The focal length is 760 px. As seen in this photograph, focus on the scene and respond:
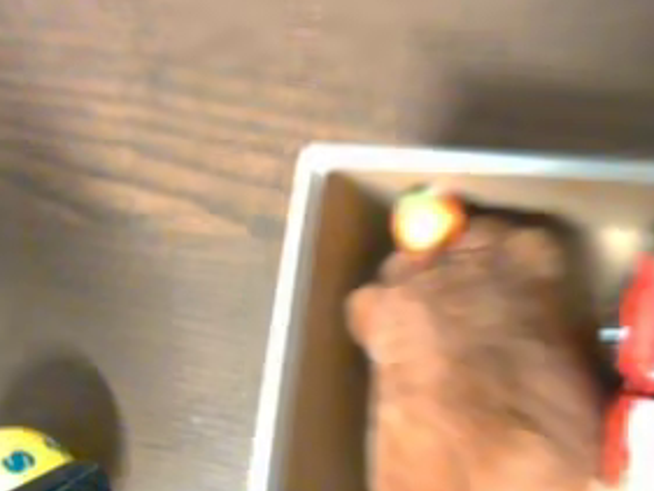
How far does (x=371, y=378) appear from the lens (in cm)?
28.9

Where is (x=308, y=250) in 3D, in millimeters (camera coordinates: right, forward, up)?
(-5, 231, -1)

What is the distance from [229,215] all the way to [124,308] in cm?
6.6

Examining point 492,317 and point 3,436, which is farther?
point 3,436

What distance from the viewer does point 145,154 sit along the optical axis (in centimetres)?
37.7

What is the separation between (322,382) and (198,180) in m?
0.147

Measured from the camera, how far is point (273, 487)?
0.224m

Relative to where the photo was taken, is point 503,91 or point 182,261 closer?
point 503,91

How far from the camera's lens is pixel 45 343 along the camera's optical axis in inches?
15.02

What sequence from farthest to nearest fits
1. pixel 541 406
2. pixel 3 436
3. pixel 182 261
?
pixel 182 261 > pixel 3 436 > pixel 541 406

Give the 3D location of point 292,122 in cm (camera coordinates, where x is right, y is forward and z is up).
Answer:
(-1.4, 35.1, 5.6)

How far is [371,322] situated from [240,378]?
11.8cm

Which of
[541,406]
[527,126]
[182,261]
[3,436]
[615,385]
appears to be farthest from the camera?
[182,261]

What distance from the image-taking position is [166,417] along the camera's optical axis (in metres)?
0.352

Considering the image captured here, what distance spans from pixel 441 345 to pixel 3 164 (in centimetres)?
27.4

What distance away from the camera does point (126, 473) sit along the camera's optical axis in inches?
13.98

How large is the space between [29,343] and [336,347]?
0.621ft

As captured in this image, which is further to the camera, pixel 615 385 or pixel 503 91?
pixel 503 91

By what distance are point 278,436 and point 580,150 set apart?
16.9cm

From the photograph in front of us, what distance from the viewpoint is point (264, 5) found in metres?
0.366

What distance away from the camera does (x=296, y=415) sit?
0.236 metres

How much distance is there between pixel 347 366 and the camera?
27.0cm

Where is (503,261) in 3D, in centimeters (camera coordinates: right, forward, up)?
(5.9, 24.6, -0.5)
